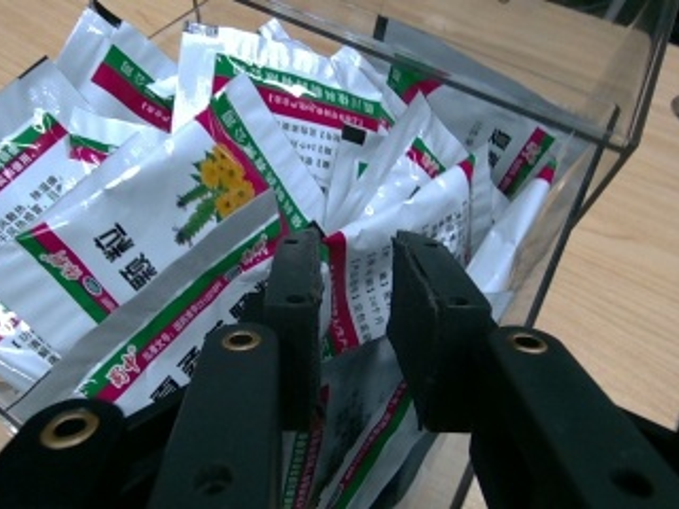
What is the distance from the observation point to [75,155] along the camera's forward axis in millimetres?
123

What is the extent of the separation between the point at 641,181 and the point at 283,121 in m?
0.249

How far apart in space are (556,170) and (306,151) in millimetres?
74

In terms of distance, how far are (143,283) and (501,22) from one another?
287 mm

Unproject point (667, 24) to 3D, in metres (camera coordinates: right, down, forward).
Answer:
(0.117, -0.082, 0.169)

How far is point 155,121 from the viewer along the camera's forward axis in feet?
0.489

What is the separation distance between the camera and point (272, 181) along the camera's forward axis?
0.430 ft

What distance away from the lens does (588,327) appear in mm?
224

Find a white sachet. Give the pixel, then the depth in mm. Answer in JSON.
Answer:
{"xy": [368, 287], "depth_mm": 102}

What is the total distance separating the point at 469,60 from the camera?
157mm

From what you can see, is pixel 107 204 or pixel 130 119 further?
pixel 130 119

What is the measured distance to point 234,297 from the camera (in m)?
0.100

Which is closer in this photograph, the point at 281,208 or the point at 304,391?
the point at 304,391

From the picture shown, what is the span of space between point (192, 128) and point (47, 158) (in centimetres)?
4.4

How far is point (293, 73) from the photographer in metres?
0.141

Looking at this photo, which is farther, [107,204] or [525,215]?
[525,215]

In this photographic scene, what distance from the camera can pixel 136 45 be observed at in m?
0.142

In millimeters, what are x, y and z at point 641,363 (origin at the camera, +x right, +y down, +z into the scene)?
(138, 50, 216)
